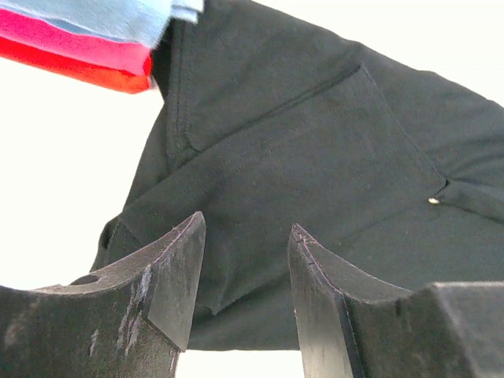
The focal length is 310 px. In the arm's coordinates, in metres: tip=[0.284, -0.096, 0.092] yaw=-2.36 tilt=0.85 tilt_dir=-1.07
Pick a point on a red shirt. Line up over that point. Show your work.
Red shirt: pixel (87, 70)
Spot straight below the gripper: (221, 217)
Offset right in the image ≈ -0.077 m
Offset up in the image ≈ 0.089 m
Image right, in the arm's axes = (cos(yaw), sin(yaw)) = (cos(-2.36), sin(-2.36)) = (-0.710, -0.704)
Image up, in the arm's axes = (-sin(yaw), cos(yaw)) = (0.704, -0.710)
Move = offset right × image right + offset up × image up = -0.077 × (-0.710, -0.704) + 0.089 × (0.704, -0.710) = (0.117, -0.009) m
Target = tip + move = (0.284, -0.096) + (0.117, -0.009) = (0.401, -0.105) m
Distance to move = √(0.117² + (-0.009)²) = 0.117 m
Lined up already (within 0.02 m)? 0.117 ≥ 0.02, so no
